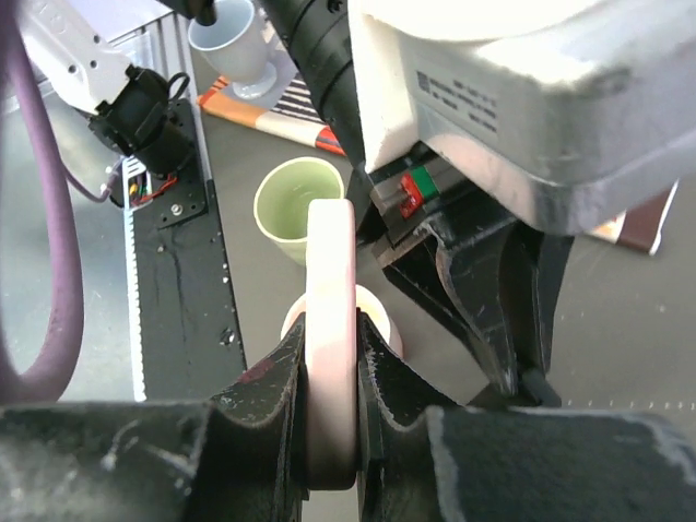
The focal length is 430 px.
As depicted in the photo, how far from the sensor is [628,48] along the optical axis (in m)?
0.041

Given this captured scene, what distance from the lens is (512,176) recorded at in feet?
0.202

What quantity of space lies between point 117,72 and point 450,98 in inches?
17.79

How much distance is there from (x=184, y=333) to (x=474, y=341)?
374 mm

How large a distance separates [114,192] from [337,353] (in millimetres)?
585

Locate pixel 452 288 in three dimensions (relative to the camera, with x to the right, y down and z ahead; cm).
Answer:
(3.1, 0.8, 12.7)

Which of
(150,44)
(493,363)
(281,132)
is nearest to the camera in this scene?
(493,363)

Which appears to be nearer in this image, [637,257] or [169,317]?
[637,257]

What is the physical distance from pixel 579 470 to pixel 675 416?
39.2 centimetres

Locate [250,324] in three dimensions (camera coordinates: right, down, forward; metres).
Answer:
(-0.103, 0.068, 0.452)

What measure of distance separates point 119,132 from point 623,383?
53.2 centimetres

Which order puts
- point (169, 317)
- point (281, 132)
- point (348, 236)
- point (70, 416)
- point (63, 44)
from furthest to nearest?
point (281, 132) → point (169, 317) → point (63, 44) → point (348, 236) → point (70, 416)

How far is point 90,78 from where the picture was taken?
39.4cm

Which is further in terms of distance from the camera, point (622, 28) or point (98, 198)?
point (98, 198)

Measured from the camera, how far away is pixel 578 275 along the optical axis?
383mm

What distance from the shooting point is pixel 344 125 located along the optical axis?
0.142 metres

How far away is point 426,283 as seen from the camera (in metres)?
0.176

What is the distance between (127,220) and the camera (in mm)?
550

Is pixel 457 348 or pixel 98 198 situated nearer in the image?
pixel 457 348

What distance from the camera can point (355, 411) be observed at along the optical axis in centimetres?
9.5

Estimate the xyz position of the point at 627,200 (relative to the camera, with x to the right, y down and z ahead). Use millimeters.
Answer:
(36, -8, 55)

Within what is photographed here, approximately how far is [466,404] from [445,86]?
34.8 cm

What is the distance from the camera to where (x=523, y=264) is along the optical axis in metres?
0.143
